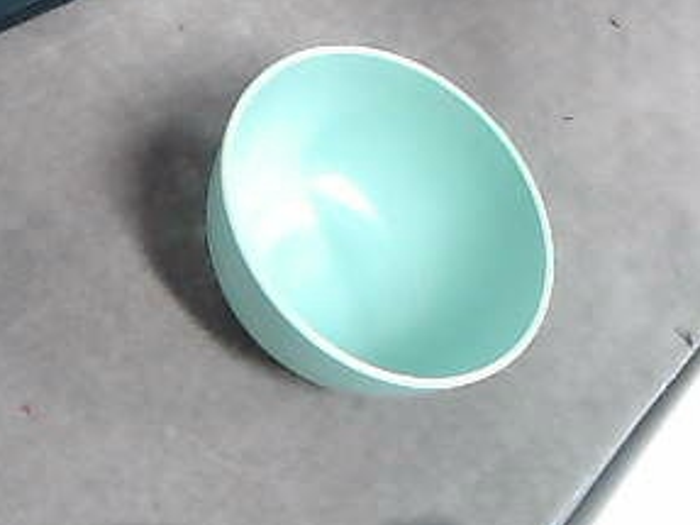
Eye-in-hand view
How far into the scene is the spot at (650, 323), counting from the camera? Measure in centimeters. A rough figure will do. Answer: 47
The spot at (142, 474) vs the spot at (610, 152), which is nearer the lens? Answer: spot at (142, 474)
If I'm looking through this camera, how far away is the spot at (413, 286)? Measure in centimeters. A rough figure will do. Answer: 40
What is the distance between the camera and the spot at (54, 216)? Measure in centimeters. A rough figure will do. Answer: 35
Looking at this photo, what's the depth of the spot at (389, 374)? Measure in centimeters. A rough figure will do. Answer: 32
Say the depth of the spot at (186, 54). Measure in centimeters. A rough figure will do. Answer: 41
